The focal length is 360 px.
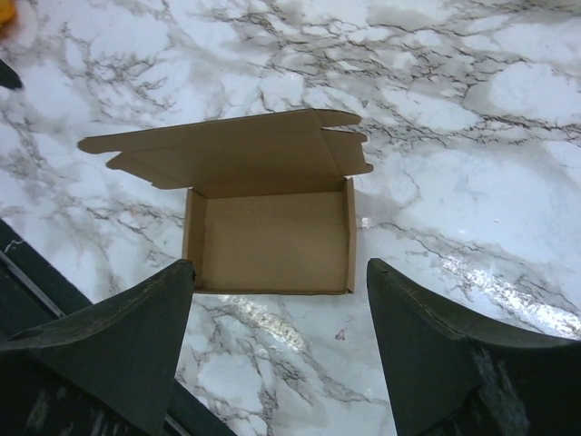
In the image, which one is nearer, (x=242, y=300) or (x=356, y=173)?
(x=356, y=173)

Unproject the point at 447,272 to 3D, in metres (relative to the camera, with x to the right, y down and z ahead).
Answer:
(0.109, 0.037, 0.250)

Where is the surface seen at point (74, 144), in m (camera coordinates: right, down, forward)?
(-0.228, -0.079, 0.370)

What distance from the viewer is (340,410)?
25.3cm

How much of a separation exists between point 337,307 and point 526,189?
6.20 inches

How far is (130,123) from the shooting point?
353 mm

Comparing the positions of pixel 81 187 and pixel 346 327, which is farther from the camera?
pixel 81 187

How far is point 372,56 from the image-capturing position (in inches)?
11.61

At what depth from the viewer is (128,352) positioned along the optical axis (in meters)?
0.090

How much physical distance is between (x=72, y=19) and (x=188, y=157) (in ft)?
1.083

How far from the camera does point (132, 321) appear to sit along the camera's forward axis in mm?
92

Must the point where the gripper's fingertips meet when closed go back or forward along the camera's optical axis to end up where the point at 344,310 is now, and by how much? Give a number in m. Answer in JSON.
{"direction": "forward", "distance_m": 0.116}

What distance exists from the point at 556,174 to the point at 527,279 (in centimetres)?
7.5

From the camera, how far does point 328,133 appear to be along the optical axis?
0.184 m

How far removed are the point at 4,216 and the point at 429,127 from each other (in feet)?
1.429

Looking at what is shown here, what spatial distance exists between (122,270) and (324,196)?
198mm

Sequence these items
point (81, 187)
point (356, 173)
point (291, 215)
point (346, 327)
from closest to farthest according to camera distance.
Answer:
1. point (356, 173)
2. point (346, 327)
3. point (291, 215)
4. point (81, 187)

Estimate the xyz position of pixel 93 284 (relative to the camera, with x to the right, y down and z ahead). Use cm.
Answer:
(-18.6, 6.1, 33.1)

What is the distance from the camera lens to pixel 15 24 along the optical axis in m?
0.431

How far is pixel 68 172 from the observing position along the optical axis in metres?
0.365

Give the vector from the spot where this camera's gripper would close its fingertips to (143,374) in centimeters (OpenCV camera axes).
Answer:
(-3.6, 2.4, -5.0)

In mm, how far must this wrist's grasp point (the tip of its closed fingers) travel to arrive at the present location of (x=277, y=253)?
137

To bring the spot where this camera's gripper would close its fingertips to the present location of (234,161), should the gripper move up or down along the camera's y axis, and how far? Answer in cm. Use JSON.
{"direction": "up", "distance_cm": 5.6}

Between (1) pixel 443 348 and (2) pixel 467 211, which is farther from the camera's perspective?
(2) pixel 467 211

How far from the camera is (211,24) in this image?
0.348m

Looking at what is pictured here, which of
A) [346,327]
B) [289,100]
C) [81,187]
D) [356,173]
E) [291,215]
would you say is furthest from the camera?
[81,187]

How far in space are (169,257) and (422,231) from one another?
212 mm
